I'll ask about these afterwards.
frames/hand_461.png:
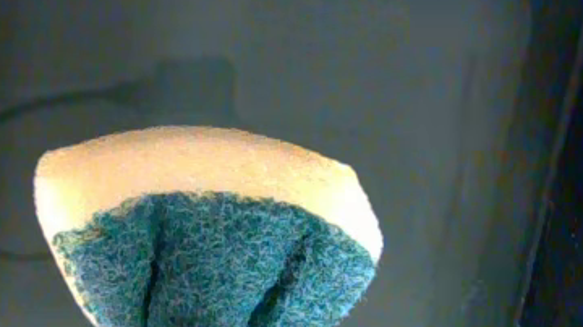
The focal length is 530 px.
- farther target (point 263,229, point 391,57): Point 391,57.
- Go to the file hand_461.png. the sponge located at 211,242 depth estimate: 7.5 centimeters.
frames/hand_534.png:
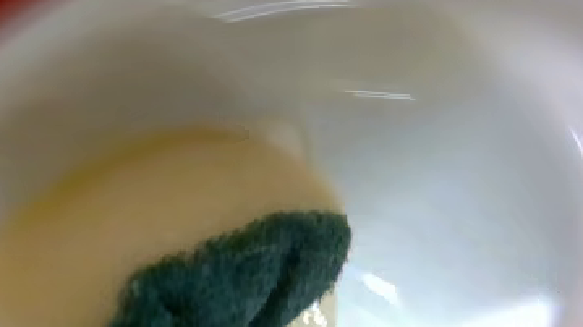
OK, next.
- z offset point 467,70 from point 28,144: 3.0 centimeters.
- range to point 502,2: 11.1 centimeters.
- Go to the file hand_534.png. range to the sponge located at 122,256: 8.6 centimeters.
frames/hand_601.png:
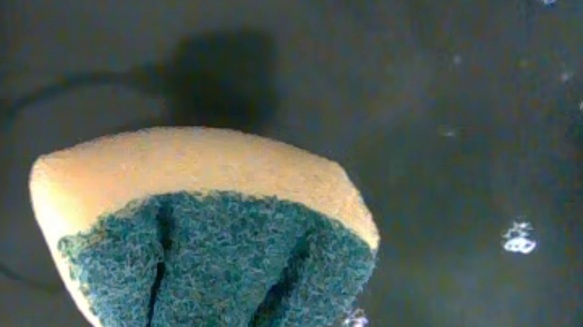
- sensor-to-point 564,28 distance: 12.4 centimeters.
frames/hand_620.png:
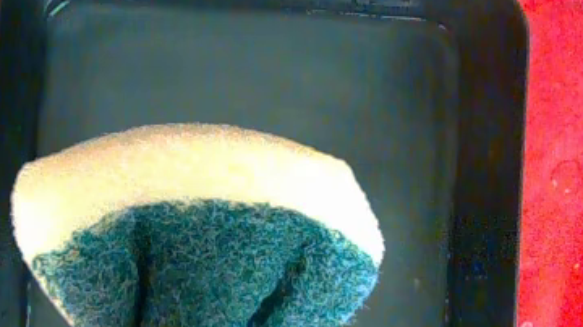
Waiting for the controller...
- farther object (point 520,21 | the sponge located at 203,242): Point 520,21.
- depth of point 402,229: 23.1 centimeters.
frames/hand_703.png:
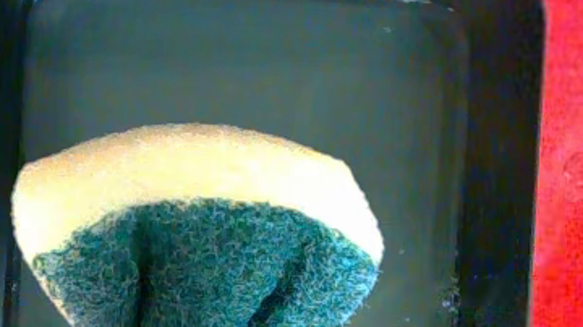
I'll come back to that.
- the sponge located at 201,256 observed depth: 7.1 centimeters.
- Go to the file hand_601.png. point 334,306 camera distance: 8.9 centimeters.
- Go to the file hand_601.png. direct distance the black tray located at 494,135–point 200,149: 7.2 centimeters.
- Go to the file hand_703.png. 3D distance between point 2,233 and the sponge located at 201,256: 14.3 centimeters.
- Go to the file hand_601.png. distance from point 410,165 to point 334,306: 4.7 centimeters.
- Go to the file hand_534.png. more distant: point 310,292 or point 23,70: Point 310,292.
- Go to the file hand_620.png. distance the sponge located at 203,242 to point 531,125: 21.2 centimeters.
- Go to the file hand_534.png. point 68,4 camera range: 7.7 centimeters.
